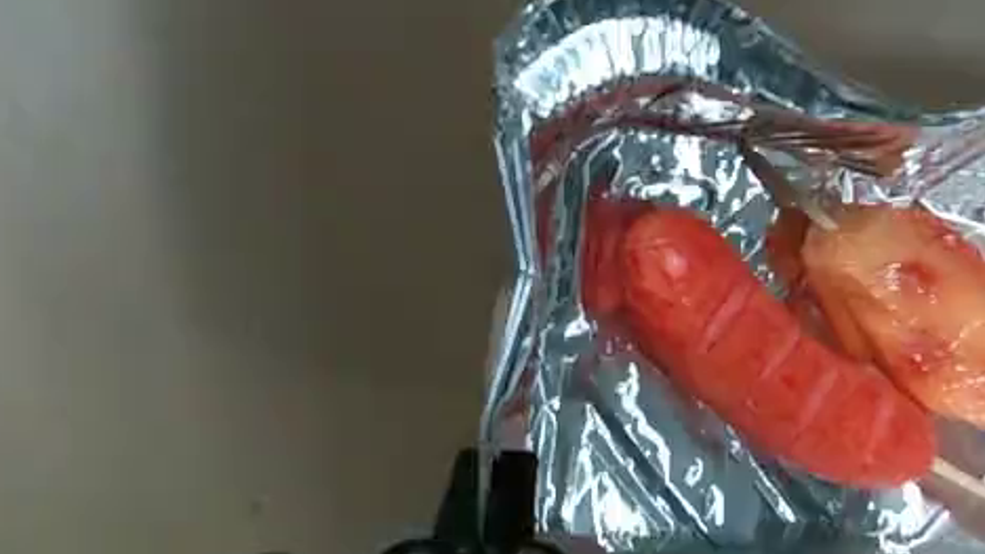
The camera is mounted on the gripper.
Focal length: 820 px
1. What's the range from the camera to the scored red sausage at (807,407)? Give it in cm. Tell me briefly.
Maybe 18.0 cm.
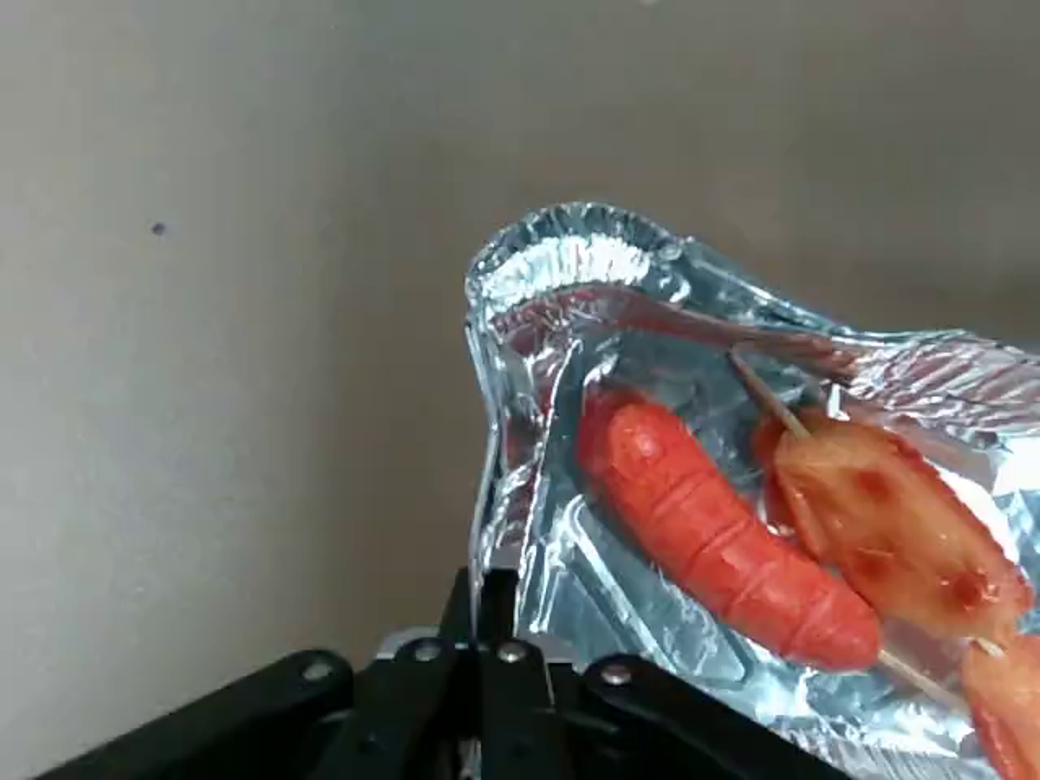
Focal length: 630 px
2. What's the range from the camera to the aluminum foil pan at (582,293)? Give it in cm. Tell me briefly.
Maybe 14.2 cm.
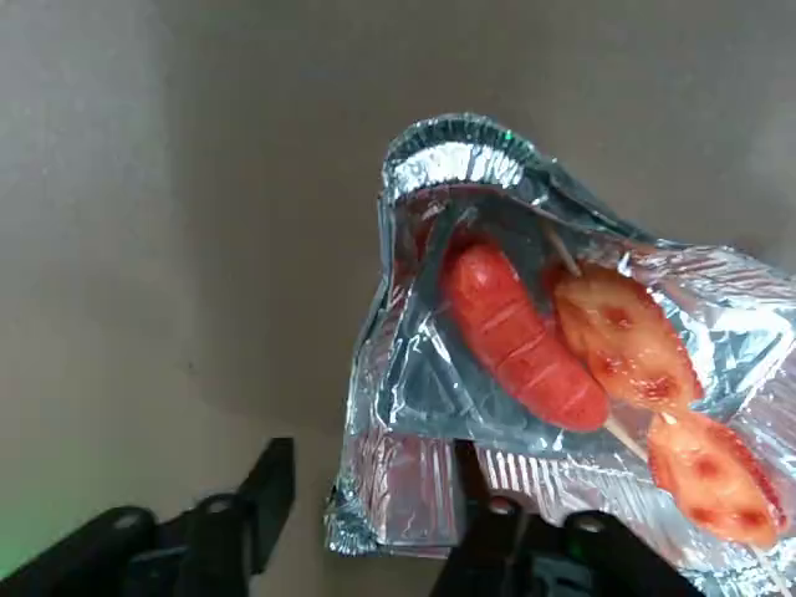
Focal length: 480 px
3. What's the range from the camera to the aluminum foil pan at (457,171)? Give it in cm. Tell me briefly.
Maybe 13.1 cm.
